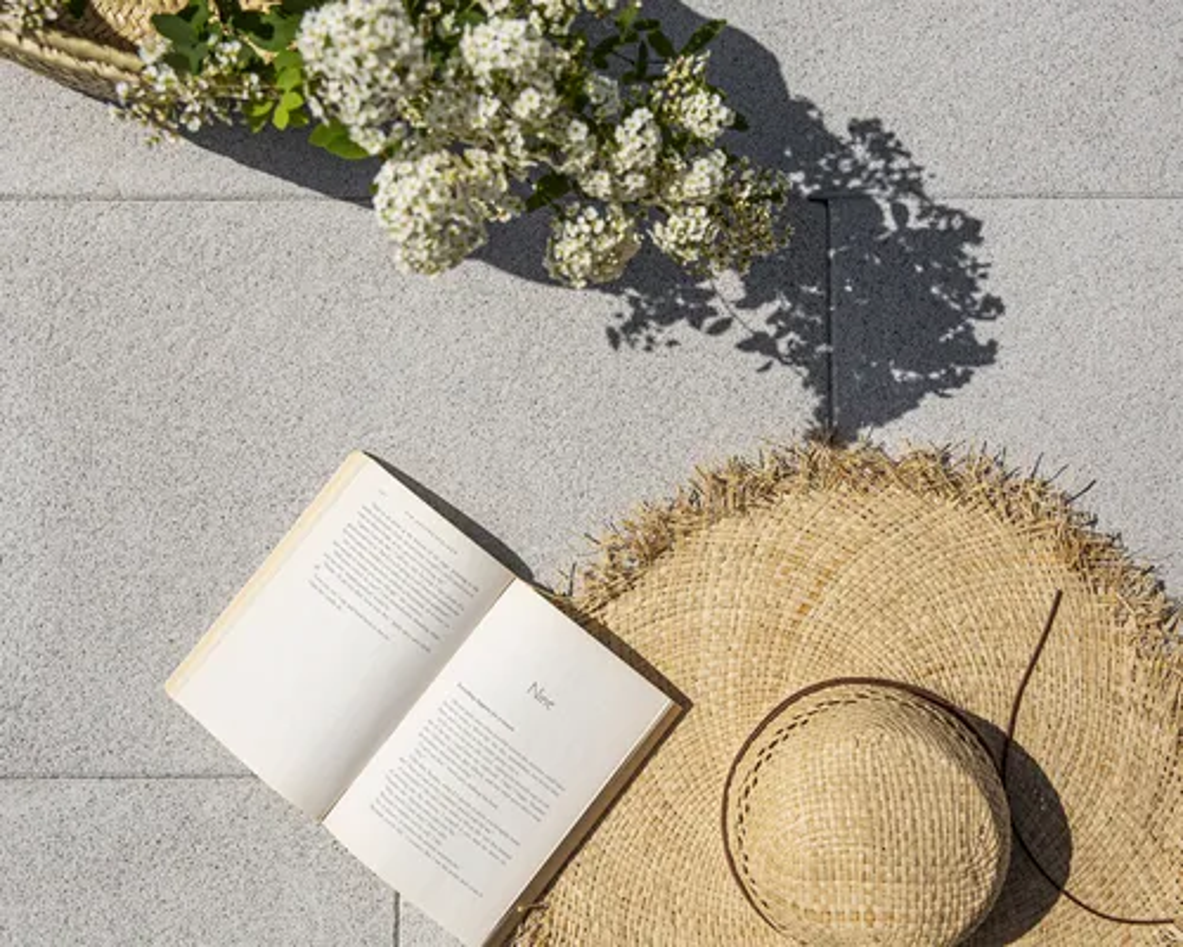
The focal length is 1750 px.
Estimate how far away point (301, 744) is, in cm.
110.1
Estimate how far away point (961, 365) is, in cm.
113.1
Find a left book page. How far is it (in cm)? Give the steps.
Location: (339, 633)
Endpoints: (244, 761), (434, 514)
Apparent size = sqrt((434 - 244)^2 + (761 - 514)^2) = 312 px
Physical size: about 19.5 cm
Distance = focal length * physical size / apparent size = 1750 * 19.5 / 312 = 109.4 cm
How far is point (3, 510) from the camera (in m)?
1.14
